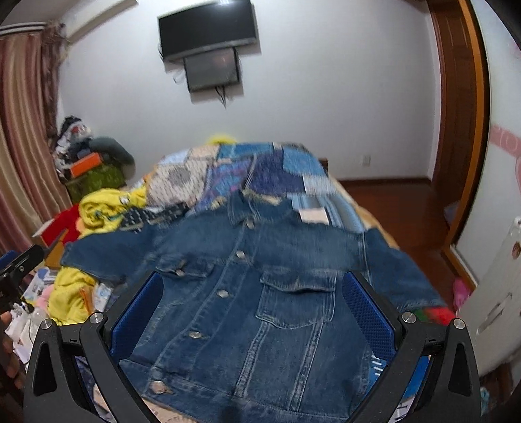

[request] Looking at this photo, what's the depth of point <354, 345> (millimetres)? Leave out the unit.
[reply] 197
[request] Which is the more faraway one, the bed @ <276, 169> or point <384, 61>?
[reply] point <384, 61>
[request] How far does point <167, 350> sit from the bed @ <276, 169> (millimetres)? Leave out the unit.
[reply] 713
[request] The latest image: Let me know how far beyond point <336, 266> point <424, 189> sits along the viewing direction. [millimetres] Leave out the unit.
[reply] 1280
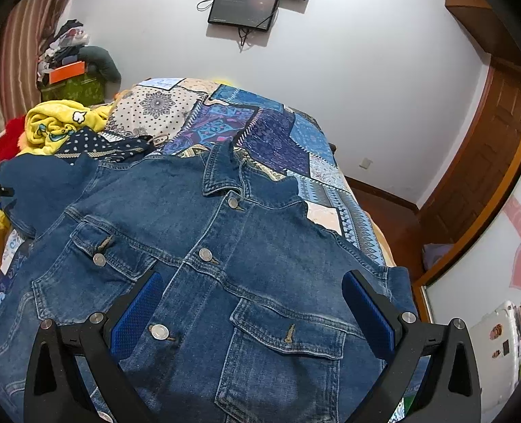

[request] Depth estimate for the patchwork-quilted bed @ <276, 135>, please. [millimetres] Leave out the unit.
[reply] 567
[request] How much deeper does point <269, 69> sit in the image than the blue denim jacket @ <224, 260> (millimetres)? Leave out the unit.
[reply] 935
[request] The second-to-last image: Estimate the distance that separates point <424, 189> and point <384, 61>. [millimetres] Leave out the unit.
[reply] 1295
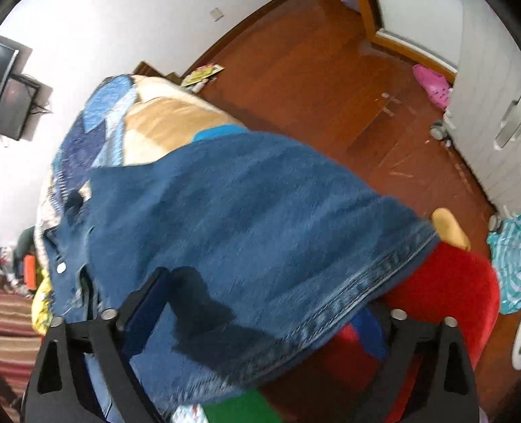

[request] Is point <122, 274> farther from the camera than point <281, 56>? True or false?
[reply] false
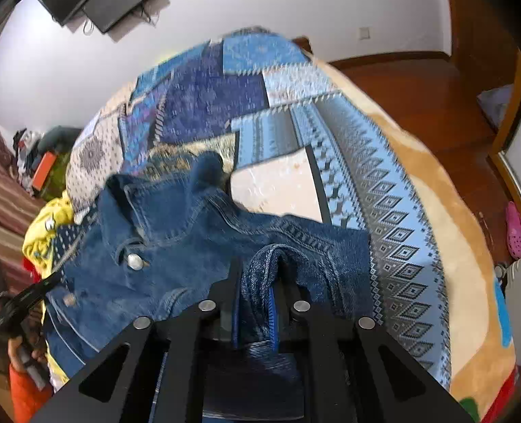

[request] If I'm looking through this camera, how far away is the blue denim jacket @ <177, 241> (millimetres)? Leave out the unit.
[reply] 186
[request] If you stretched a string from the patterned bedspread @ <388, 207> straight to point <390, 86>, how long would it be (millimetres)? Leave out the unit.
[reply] 1281
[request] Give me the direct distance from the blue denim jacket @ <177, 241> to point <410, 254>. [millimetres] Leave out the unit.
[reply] 201
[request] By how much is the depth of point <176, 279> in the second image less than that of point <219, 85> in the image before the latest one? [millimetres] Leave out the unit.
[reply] 865
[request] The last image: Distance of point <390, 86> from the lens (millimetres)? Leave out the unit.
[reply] 922
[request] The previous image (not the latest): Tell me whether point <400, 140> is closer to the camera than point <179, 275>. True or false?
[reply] false
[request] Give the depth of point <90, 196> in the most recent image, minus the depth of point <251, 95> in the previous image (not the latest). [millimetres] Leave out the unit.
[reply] -465
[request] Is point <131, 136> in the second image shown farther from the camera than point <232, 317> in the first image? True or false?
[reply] true
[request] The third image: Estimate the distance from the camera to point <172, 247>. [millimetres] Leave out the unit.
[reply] 109
